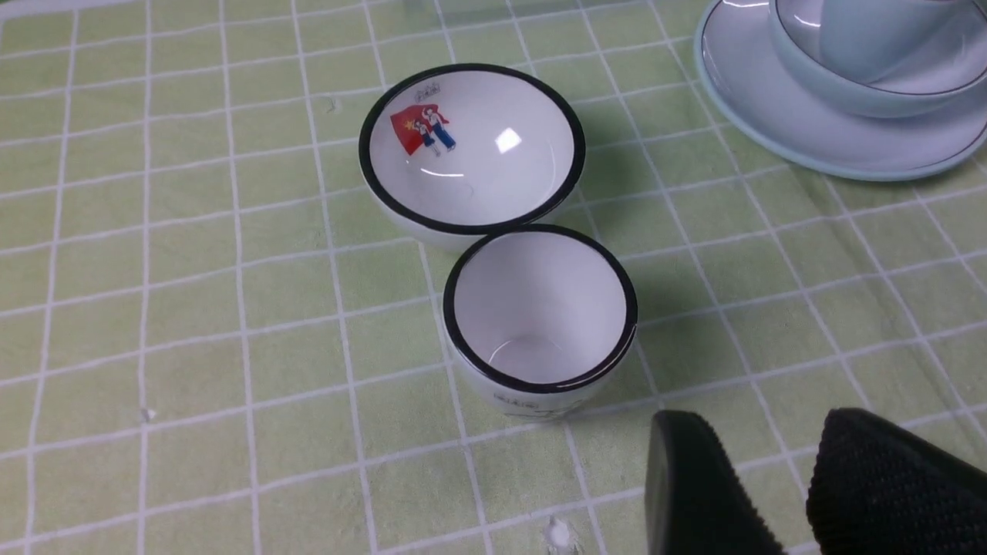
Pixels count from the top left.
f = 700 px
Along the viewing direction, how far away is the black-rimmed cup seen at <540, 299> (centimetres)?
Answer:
roughly 32.6 cm
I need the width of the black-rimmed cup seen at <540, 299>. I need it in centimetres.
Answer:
roughly 7.6 cm
